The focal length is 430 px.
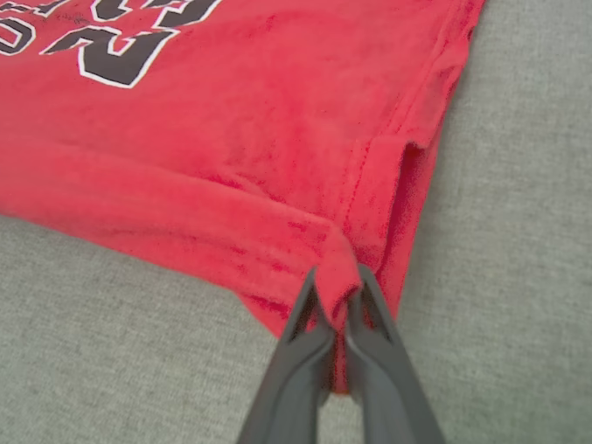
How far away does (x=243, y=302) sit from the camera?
15.7 centimetres

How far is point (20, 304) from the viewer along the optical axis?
18.5 cm

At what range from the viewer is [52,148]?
19.9cm

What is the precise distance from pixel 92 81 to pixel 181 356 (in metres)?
0.154

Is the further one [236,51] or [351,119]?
[236,51]

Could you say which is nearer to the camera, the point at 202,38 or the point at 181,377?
the point at 181,377

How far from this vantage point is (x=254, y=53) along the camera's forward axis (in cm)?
21.9

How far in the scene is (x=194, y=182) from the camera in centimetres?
16.6

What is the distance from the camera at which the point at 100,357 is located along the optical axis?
6.45 inches

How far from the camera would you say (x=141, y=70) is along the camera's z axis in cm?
22.7

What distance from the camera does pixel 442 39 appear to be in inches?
7.52

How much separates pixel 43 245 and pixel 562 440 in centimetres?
21.3

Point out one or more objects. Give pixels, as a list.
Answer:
- red hem (378, 231)

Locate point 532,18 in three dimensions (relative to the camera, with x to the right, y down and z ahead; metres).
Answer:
(0.112, -0.096, 0.197)

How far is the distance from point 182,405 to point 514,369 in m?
0.111

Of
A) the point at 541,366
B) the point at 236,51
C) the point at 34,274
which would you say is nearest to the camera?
the point at 541,366

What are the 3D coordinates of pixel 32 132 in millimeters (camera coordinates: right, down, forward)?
(-124, -42, 214)
